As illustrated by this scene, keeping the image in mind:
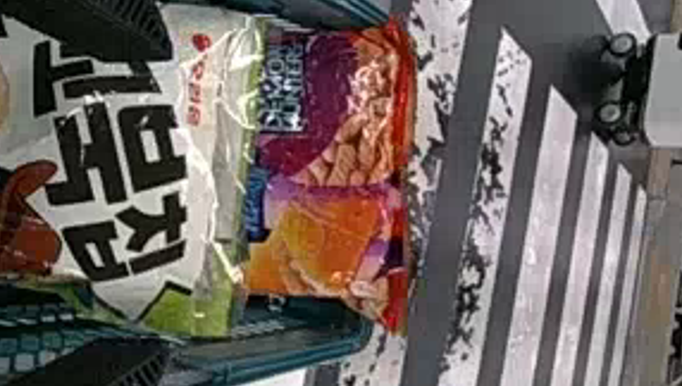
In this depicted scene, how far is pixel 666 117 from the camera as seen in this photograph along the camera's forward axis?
11.330 feet

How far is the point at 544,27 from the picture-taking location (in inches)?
111.68

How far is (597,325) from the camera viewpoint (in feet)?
14.308

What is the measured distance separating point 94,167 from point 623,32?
469.1 centimetres

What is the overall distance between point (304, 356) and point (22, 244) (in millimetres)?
141

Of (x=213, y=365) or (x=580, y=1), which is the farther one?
(x=580, y=1)

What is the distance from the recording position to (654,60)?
139.56 inches

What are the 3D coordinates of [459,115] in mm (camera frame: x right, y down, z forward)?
(508, -333, 2211)

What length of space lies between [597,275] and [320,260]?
14.668 ft

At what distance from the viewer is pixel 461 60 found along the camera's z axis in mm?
2179

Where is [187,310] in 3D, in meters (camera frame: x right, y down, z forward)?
(-0.074, 0.057, 0.251)

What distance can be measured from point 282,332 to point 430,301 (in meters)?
1.956

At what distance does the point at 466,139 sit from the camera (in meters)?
2.280

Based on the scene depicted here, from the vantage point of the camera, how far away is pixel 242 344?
265 mm

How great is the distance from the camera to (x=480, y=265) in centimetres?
251.0

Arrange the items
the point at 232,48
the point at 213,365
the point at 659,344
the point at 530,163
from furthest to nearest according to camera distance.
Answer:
1. the point at 659,344
2. the point at 530,163
3. the point at 232,48
4. the point at 213,365

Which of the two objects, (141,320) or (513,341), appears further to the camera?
(513,341)

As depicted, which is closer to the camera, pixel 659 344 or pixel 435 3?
pixel 435 3

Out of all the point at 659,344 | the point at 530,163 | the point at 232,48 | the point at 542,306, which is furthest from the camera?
the point at 659,344

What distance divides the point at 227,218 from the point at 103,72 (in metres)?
0.087

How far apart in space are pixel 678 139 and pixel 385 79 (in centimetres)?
410.0

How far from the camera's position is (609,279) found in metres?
4.502

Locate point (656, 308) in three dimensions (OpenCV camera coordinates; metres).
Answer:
(3.729, 1.368, 5.913)
